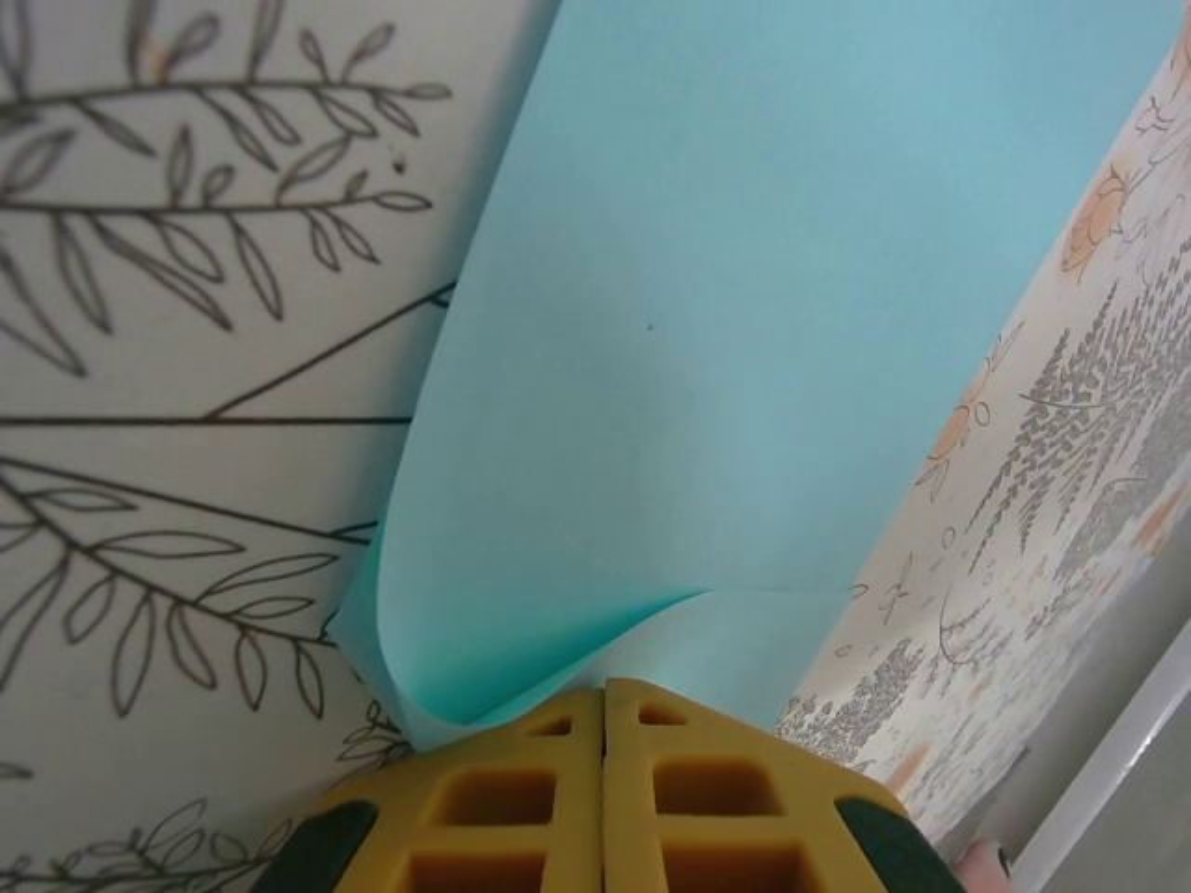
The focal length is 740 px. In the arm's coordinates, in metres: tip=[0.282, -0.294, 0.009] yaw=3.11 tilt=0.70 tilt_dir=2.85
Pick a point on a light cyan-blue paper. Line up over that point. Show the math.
Light cyan-blue paper: at (771, 214)
Spot straight below the gripper: (593, 710)
Gap right in the picture ≈ 0.023 m
Gap up in the picture ≈ 0.060 m
Picture right, in the arm's axes = (cos(yaw), sin(yaw)) = (cos(3.11), sin(3.11)) = (-1.000, 0.032)
Picture up, in the arm's axes = (-sin(yaw), cos(yaw)) = (-0.032, -1.000)
Move = gap right × picture right + gap up × picture up = 0.023 × (-1.000, 0.032) + 0.060 × (-0.032, -1.000) = (-0.025, -0.059) m
New position = tip + move = (0.282, -0.294) + (-0.025, -0.059) = (0.257, -0.353) m
Distance to move = √((-0.025)² + (-0.059)²) = 0.064 m
Already lined up (within 0.02 m)? 0.064 ≥ 0.02, so no
